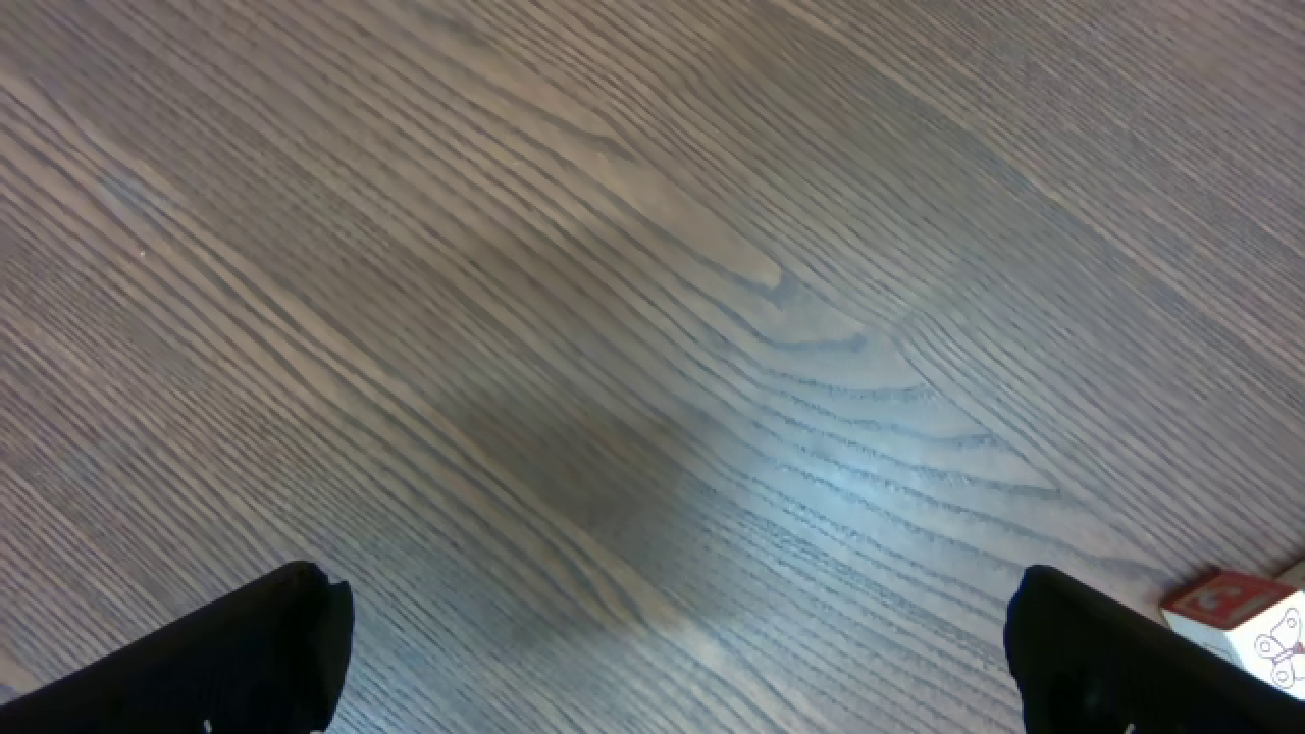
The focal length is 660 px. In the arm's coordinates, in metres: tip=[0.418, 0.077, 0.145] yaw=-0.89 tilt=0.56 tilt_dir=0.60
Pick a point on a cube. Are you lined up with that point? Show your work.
Cube: at (1238, 610)
Where the gripper would land: (633, 499)
Gap right in the image ~ 0.207 m
Gap up in the image ~ -0.035 m
Image right, in the arm's axes = (cos(yaw), sin(yaw)) = (cos(-0.89), sin(-0.89)) = (0.629, -0.777)
Image up, in the arm's axes = (-sin(yaw), cos(yaw)) = (0.777, 0.629)
Move = gap right * image right + gap up * image up = 0.207 * (0.629, -0.777) + (-0.035) * (0.777, 0.629) = (0.103, -0.183) m
Goal = tip + move = (0.418, 0.077) + (0.103, -0.183) = (0.521, -0.106) m
Length of the move = sqrt(0.103**2 + (-0.183)**2) = 0.210 m
Lined up (within 0.02 m)? 0.210 >= 0.02, so no
